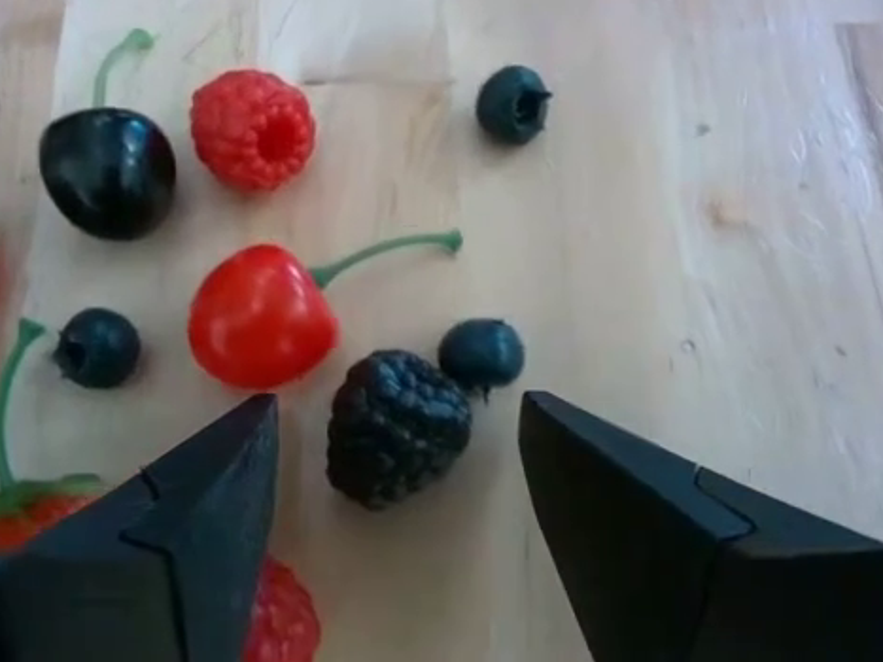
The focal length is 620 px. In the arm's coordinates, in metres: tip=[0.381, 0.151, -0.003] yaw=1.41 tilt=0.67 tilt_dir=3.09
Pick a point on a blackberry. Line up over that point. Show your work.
Blackberry: pixel (398, 426)
Spot straight below the gripper: (413, 428)
Offset right in the image ≈ -0.002 m
Offset up in the image ≈ -0.001 m
Image right, in the arm's axes = (cos(yaw), sin(yaw)) = (cos(1.41), sin(1.41)) = (0.160, 0.987)
Image up, in the arm's axes = (-sin(yaw), cos(yaw)) = (-0.987, 0.160)
Move = offset right · image right + offset up · image up = -0.002 · (0.160, 0.987) + (-0.001) · (-0.987, 0.160) = (0.001, -0.002) m
New position = tip + move = (0.381, 0.151) + (0.001, -0.002) = (0.382, 0.149) m
Length of the move = √(0.001² + (-0.002)²) = 0.002 m
Lined up before the move (within 0.02 m)? 0.002 < 0.02, so yes
